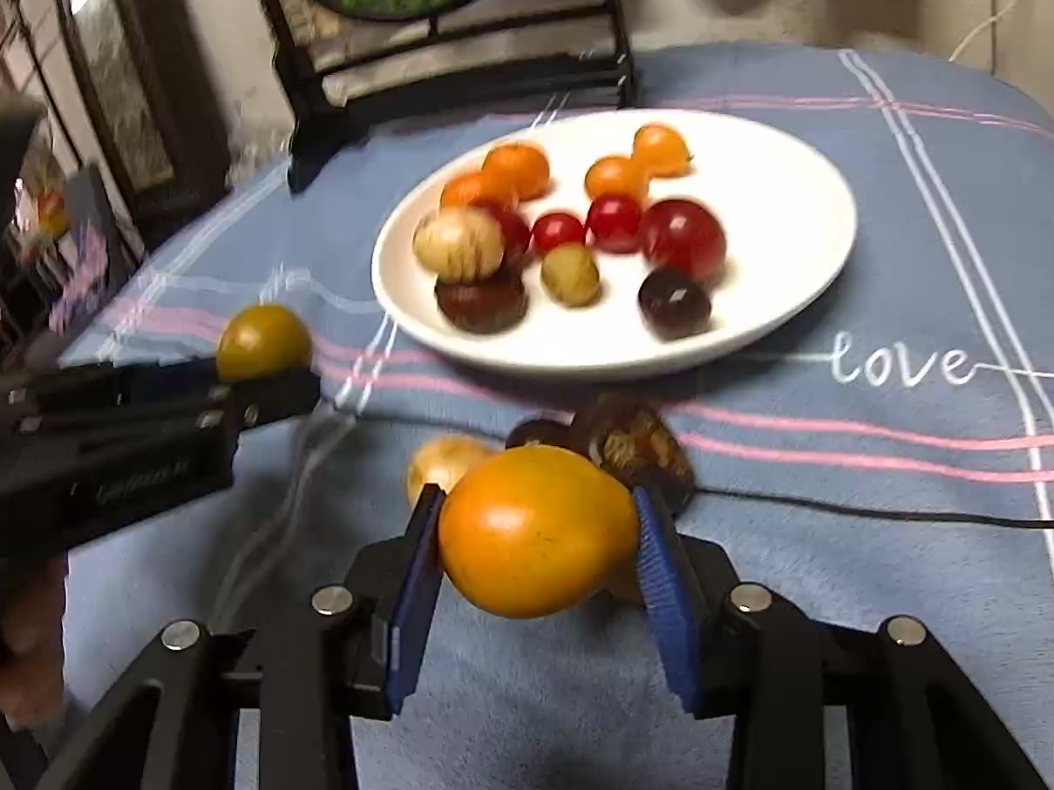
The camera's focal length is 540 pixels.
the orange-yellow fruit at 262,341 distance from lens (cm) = 17
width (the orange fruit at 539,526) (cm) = 4
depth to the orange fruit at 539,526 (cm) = 10
